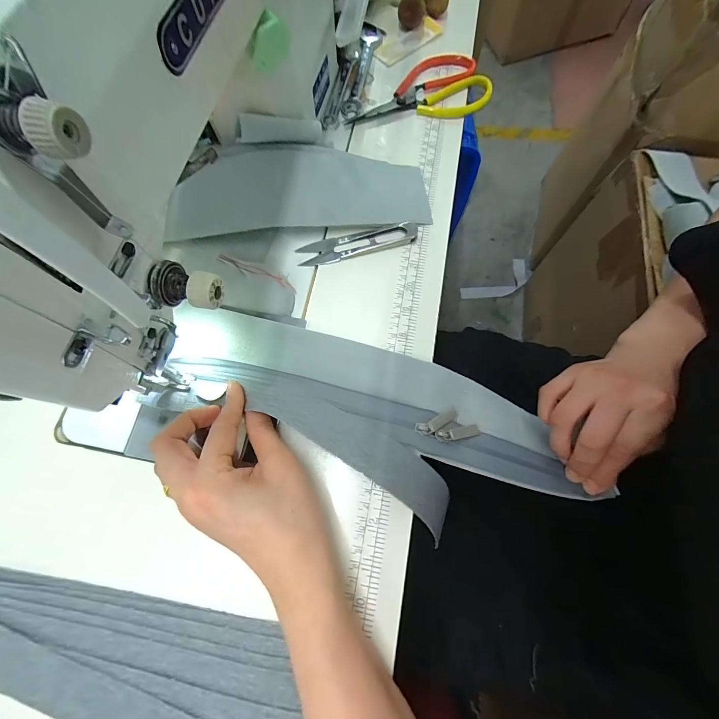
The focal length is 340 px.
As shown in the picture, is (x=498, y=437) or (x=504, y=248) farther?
(x=504, y=248)

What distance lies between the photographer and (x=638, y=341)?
0.306 meters

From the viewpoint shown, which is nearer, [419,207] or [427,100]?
[419,207]

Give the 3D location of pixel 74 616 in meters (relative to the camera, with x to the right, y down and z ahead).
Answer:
(-0.198, 0.178, 0.233)

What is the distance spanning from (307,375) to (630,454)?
9.84 inches

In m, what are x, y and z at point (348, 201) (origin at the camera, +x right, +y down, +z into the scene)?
(-0.011, -0.153, 0.324)

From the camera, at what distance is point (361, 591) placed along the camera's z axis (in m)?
0.238

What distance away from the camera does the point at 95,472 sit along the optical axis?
30.1 centimetres

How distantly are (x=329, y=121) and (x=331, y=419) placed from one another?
340mm

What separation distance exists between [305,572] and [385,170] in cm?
35.9

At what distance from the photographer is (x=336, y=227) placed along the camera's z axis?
326 millimetres

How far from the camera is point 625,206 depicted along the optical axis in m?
0.632

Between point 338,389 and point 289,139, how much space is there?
0.253 metres

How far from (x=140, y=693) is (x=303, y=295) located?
30.7 centimetres

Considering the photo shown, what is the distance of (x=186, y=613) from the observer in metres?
0.234

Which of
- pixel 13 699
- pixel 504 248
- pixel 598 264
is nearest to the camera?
pixel 13 699

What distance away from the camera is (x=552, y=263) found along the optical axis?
0.913 meters

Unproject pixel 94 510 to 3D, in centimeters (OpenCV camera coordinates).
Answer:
(-22.5, 12.8, 28.5)

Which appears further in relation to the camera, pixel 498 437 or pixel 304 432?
pixel 498 437

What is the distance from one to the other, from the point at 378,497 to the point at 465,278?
0.956 meters

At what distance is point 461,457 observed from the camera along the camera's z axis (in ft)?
0.880

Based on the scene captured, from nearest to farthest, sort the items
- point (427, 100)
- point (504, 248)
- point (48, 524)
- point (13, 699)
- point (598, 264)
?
point (13, 699) → point (48, 524) → point (427, 100) → point (598, 264) → point (504, 248)

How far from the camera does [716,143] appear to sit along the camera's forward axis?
24.67 inches
